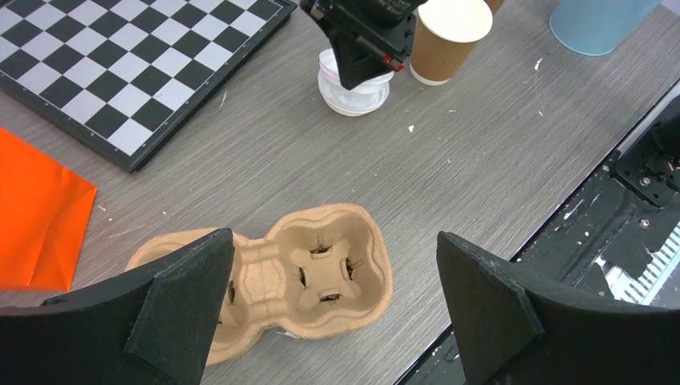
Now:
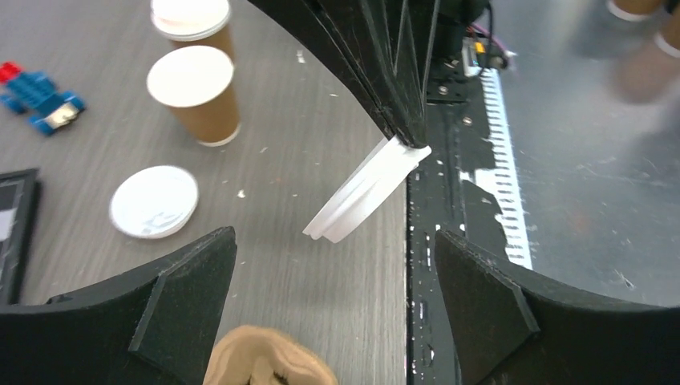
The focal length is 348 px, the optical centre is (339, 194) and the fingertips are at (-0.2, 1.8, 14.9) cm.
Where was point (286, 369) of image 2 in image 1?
[364, 261]
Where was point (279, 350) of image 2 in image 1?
[371, 244]
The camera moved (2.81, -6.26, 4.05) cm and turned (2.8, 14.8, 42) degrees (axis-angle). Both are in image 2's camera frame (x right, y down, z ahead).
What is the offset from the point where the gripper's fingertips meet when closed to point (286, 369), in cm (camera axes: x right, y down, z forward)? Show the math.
In image 1: (364, 261)
Lens distortion: small
Corrected for the turn = (364, 261) rotated by (-2.8, -14.8, -42) degrees = (326, 275)
Shift in y = 275 − 369 = -94 px
Pixels from centre = 275 − 194 = 81 px
Depth = (focal length × move down − pixels from centre × move ahead) ÷ shift = (348 × (-6.26) − 81 × 4.05) ÷ (-94) = (-2178.48 − 328.05) ÷ (-94) = -2506.53 ÷ (-94) = 26.7 cm
Right of the camera = (x − centre x) × depth ÷ focal length = (286 − 339) × 26.7 ÷ 348 = -4.1 cm
Down from the camera = (y − centre y) × depth ÷ focal length = (369 − 194) × 26.7 ÷ 348 = 13.4 cm
Offset = (right, down, depth) − fingertips = (-4.1, 13.4, 26.7) − (-0.2, 1.8, 14.9) = (-3.9, 11.6, 11.8) cm
Would the fingertips close on that exact spot? no
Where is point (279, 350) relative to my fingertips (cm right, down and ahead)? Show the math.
In image 1: (371, 244)
Lens distortion: small
Corrected for the turn = (371, 244) rotated by (-2.8, -14.8, -42) degrees = (320, 257)
Shift in y = 257 − 350 = -93 px
Pixels from centre = 257 − 194 = 63 px
Depth = (focal length × move down − pixels from centre × move ahead) ÷ shift = (348 × (-6.26) − 63 × 4.05) ÷ (-93) = (-2178.48 − 255.15) ÷ (-93) = -2433.63 ÷ (-93) = 26.2 cm
Right of the camera ≈ -4.6 cm
Down from the camera ≈ 11.9 cm
Offset = (right, down, depth) − fingertips = (-4.6, 11.9, 26.2) − (-0.2, 1.8, 14.9) = (-4.4, 10.1, 11.3) cm
Would the fingertips close on that exact spot? no
